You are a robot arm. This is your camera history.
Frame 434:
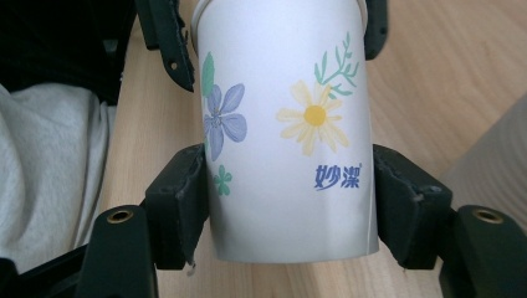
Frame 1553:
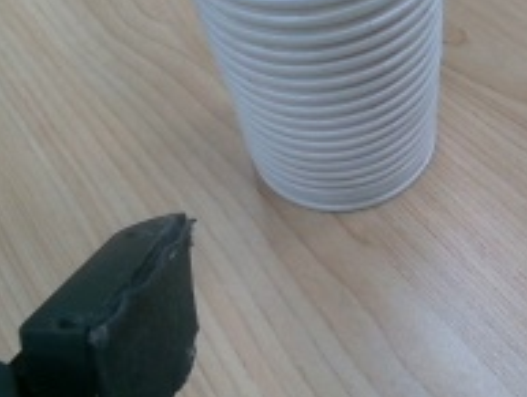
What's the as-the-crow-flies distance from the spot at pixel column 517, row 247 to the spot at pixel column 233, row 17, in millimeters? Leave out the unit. 119
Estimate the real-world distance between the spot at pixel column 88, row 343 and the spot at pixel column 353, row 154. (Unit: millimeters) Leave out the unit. 135
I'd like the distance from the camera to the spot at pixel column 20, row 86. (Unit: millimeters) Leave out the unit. 287
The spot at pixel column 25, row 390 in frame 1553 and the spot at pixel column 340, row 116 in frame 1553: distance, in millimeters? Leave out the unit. 124
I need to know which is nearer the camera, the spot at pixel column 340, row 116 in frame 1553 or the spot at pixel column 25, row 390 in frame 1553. spot at pixel column 25, row 390 in frame 1553
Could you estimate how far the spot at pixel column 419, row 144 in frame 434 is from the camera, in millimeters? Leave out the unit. 202
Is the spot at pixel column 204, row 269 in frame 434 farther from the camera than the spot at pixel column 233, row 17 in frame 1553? Yes.
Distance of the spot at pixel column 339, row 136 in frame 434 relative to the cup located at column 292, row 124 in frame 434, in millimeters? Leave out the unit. 13
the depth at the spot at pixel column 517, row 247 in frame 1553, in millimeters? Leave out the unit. 193
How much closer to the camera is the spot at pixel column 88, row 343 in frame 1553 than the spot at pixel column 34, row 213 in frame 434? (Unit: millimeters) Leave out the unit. 117
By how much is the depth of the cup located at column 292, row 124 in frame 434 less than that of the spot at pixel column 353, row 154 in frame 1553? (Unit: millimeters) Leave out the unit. 115
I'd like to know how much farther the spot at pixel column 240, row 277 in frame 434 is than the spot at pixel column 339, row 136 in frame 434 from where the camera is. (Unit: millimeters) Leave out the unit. 97
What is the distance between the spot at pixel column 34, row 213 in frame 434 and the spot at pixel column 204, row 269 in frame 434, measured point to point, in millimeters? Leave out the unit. 123
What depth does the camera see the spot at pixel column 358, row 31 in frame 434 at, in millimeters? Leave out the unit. 83
